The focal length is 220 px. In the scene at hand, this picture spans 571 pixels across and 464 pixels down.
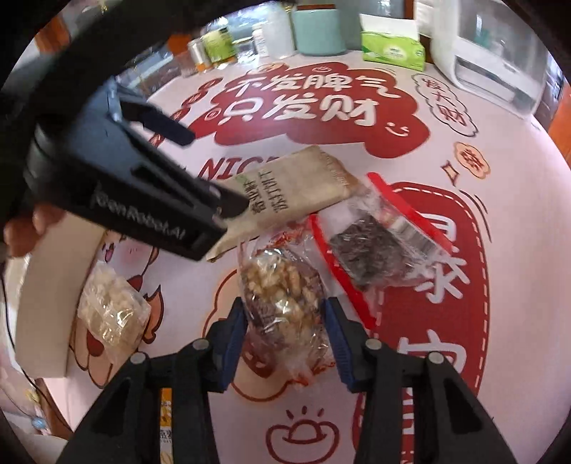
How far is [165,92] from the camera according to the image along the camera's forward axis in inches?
16.65

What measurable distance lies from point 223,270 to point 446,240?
0.548 feet

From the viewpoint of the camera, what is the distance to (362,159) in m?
0.176

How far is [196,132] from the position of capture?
0.825 feet

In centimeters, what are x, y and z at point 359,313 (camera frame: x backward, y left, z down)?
(-12.3, -4.5, 4.1)

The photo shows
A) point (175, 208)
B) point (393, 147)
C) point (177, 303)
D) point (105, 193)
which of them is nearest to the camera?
point (105, 193)

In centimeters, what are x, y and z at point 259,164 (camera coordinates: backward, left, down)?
(-19.4, 2.5, -7.6)

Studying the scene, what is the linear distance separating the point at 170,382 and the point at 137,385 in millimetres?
15

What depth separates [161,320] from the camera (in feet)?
0.468

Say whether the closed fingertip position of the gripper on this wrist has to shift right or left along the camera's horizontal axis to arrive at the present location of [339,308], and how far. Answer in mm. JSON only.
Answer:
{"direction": "right", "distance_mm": 25}

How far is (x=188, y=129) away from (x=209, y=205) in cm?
11.2

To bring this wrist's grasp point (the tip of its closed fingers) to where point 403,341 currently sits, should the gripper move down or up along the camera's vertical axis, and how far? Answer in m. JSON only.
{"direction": "down", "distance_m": 0.022}

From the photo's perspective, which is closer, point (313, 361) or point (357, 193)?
point (313, 361)

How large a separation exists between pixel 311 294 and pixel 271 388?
64 millimetres

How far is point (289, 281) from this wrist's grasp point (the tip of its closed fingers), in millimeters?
25

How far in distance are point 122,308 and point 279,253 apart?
127 mm

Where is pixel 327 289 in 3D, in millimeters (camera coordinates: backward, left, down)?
(-133, -26, 27)

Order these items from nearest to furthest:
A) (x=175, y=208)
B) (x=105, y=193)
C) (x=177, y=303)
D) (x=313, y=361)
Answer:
(x=105, y=193)
(x=175, y=208)
(x=313, y=361)
(x=177, y=303)

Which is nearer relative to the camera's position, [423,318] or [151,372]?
[151,372]

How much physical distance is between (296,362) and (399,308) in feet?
0.229

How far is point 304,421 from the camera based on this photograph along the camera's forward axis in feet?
0.323

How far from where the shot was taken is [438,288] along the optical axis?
0.387 ft

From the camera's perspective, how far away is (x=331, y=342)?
96mm

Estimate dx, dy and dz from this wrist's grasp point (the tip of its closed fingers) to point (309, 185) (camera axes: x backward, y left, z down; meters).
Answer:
(-0.026, -0.016, -0.080)

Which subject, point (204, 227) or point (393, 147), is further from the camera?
point (393, 147)

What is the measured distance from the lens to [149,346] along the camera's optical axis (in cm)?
13.4

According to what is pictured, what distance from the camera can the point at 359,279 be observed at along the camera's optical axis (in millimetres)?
117
